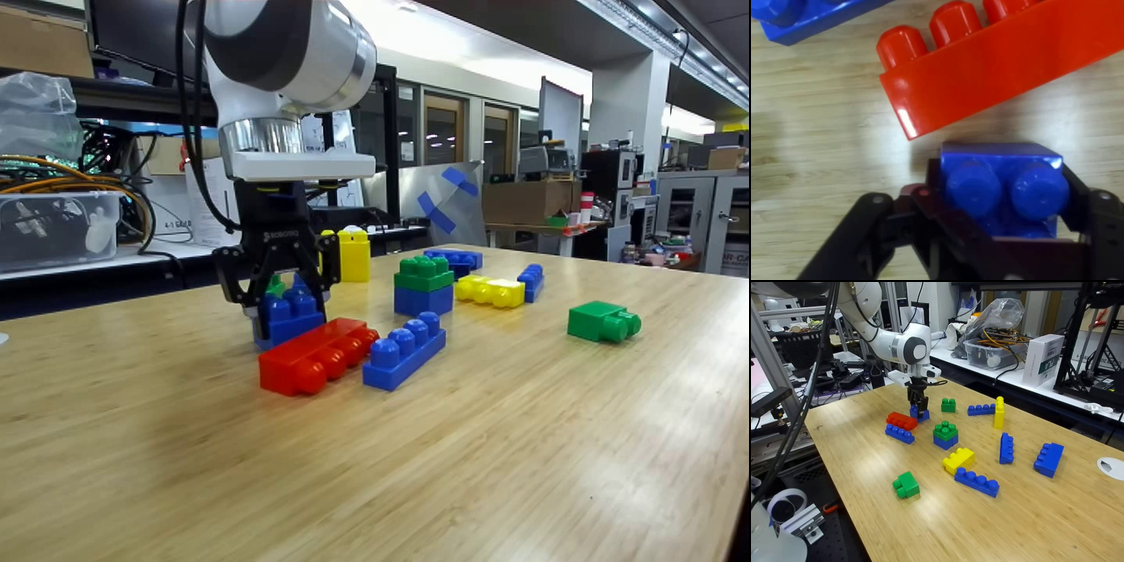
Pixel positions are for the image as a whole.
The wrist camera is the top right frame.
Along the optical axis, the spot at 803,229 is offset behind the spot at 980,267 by 128 millimeters.
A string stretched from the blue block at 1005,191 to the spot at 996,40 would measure 74 millimeters.
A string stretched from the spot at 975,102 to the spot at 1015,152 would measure 33 millimeters.
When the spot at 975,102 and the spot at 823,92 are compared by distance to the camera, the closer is the spot at 975,102.
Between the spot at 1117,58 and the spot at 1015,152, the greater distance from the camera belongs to the spot at 1117,58.
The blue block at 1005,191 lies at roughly 140 millimeters from the camera.
